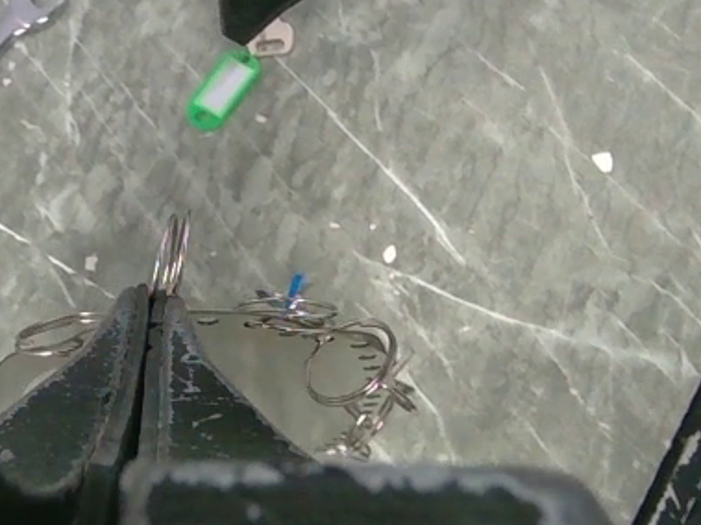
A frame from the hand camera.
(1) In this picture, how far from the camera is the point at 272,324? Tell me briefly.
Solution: 36.3 centimetres.
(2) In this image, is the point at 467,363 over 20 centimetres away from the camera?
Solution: Yes
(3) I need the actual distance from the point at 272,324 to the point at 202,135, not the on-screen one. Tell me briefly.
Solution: About 10.6 centimetres.
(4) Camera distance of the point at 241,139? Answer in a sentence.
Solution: That's 39.7 centimetres.
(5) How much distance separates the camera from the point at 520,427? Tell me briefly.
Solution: Roughly 35.5 centimetres from the viewpoint.
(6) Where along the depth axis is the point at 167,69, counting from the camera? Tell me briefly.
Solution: Roughly 41.0 centimetres from the viewpoint.
